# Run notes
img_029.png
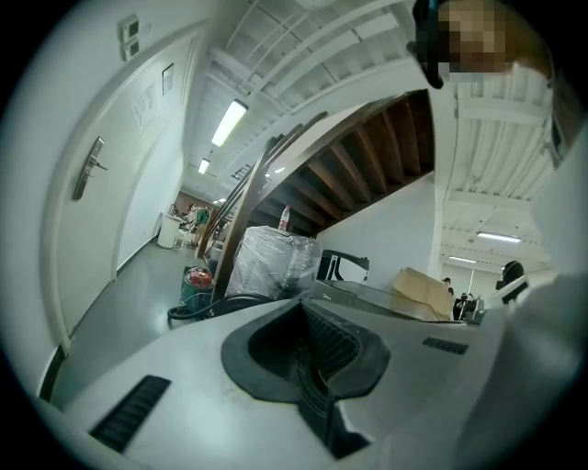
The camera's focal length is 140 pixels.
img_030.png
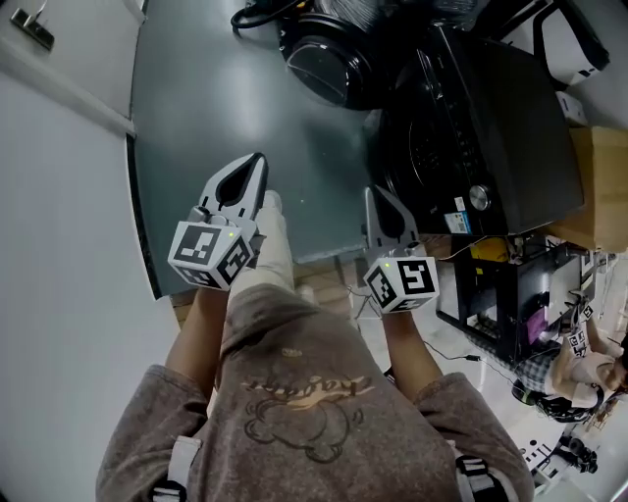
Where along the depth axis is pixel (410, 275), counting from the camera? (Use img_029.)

I'd say 1.03 m.

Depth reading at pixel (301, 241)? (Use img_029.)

About 1.00 m from the camera.

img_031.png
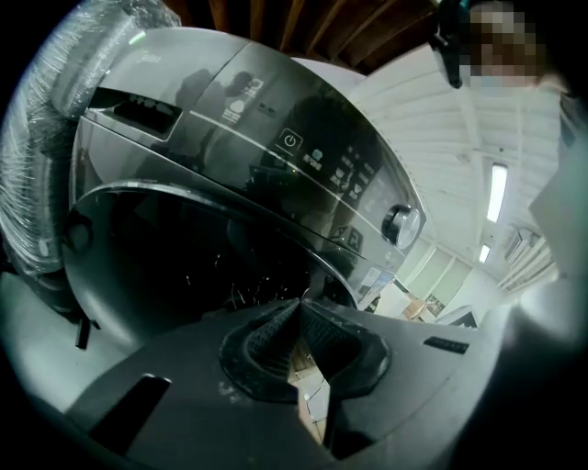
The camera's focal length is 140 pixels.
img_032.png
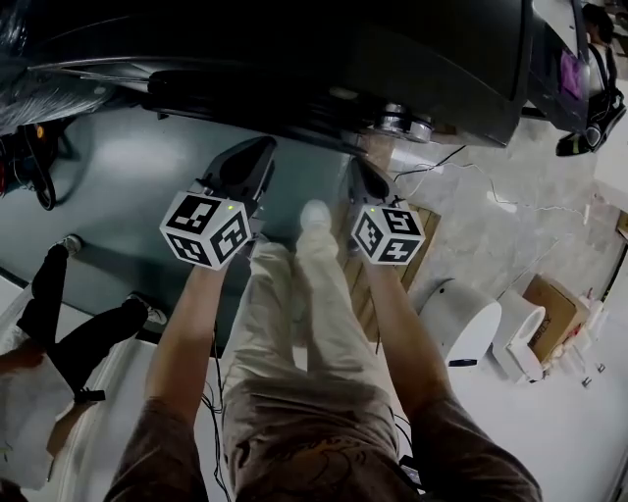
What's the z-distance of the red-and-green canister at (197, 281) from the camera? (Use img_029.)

It's about 1.12 m away.

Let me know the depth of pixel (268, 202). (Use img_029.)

1.76 m.

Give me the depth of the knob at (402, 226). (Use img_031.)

It's about 0.16 m away.

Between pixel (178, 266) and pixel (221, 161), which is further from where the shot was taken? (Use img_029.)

Pixel (221, 161) is further.

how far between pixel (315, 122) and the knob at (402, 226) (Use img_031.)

Close to 0.16 m.

